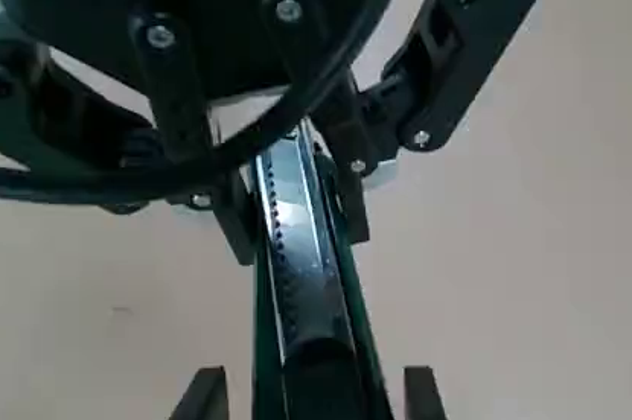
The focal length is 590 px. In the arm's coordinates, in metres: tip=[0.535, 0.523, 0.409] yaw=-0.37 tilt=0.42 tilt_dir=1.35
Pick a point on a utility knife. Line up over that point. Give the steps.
Utility knife: pixel (312, 324)
Where the gripper would land: (316, 388)
Offset right in the picture ≈ 0.003 m
Offset up in the picture ≈ 0.015 m
Picture right, in the arm's axes = (cos(yaw), sin(yaw)) = (cos(-0.37), sin(-0.37)) = (0.932, -0.362)
Picture up, in the arm's axes = (-sin(yaw), cos(yaw)) = (0.362, 0.932)
Move = offset right × picture right + offset up × picture up = 0.003 × (0.932, -0.362) + 0.015 × (0.362, 0.932) = (0.008, 0.013) m
New position = tip + move = (0.535, 0.523) + (0.008, 0.013) = (0.543, 0.536) m
Distance to move = √(0.008² + 0.013²) = 0.015 m
Lined up already (within 0.02 m)? 0.015 < 0.02, so yes
